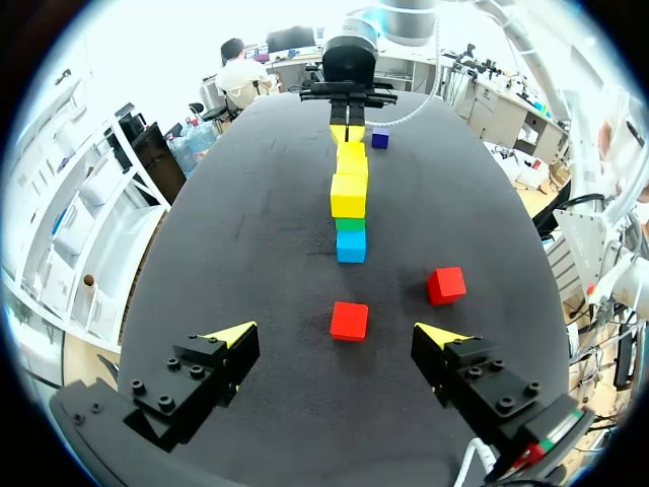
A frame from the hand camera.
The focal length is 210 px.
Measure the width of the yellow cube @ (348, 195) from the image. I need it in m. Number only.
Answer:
0.029
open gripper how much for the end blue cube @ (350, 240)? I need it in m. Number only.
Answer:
0.029
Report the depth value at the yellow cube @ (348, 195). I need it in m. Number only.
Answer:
0.178
